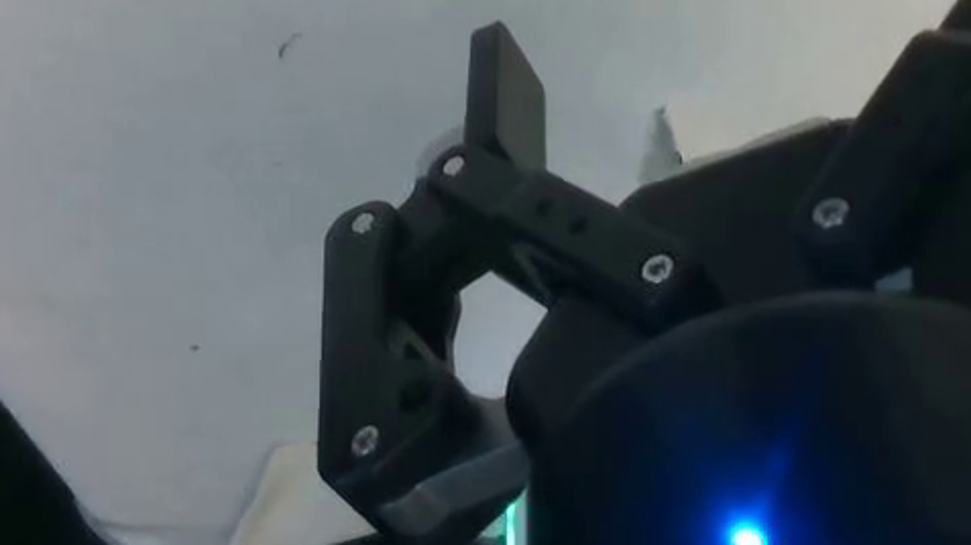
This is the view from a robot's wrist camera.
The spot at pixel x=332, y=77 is 0.0 centimeters above the table.
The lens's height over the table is 39.1 centimeters.
